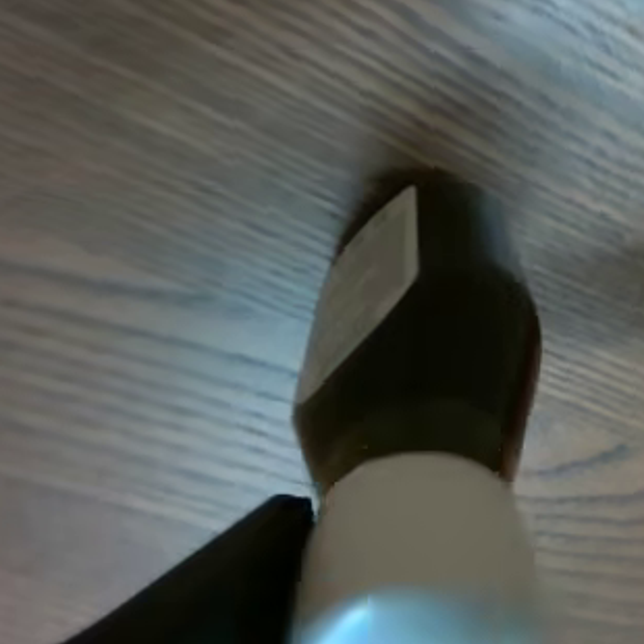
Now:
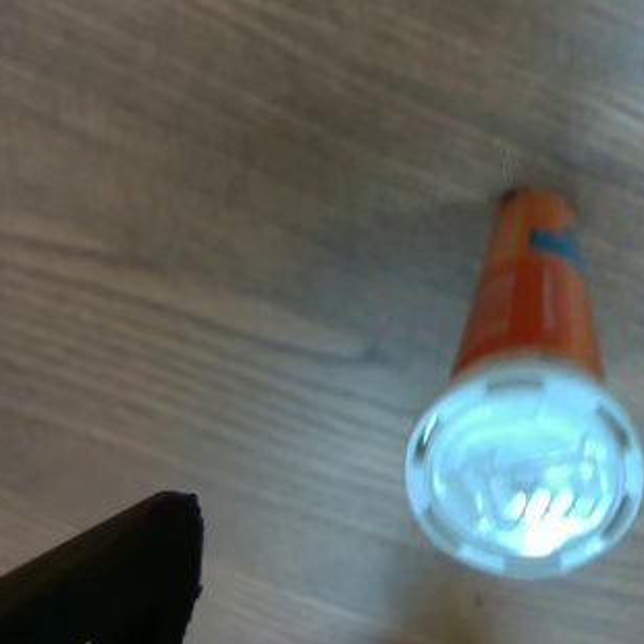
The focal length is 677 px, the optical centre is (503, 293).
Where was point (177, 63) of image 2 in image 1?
[301, 48]
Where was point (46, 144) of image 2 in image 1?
[90, 146]
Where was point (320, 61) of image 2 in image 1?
[506, 61]
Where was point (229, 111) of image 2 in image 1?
[369, 118]
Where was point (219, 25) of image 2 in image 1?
[369, 1]
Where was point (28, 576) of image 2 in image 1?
on the gripper
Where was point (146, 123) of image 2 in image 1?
[246, 127]
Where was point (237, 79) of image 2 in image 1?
[387, 77]
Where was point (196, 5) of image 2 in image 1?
out of view
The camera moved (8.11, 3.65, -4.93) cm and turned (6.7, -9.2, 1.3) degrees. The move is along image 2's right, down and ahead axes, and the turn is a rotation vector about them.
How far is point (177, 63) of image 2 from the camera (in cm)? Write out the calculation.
In image 1: (301, 48)
Lens distortion: small
Corrected for the turn = (301, 48) rotated by (-6.7, 9.2, -1.3) degrees = (415, 144)
Shift in x = 415 - 177 = 238 px
Pixels from centre = 415 - 503 = -88 px
Depth = (focal length * move right - pixels from centre * move ahead) / shift = (677 * 8.11 - (-88) * (-4.93)) / 238 = (5490.47 - 433.84) / 238 = 5056.63 / 238 = 21.2 cm
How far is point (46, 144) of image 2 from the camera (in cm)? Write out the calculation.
In image 1: (90, 146)
Lens distortion: small
Corrected for the turn = (90, 146) rotated by (-6.7, 9.2, -1.3) degrees = (230, 243)
Shift in x = 230 - 46 = 184 px
Pixels from centre = 230 - 503 = -273 px
Depth = (focal length * move right - pixels from centre * move ahead) / shift = (677 * 8.11 - (-273) * (-4.93)) / 184 = (5490.47 - 1345.89) / 184 = 4144.58 / 184 = 22.5 cm
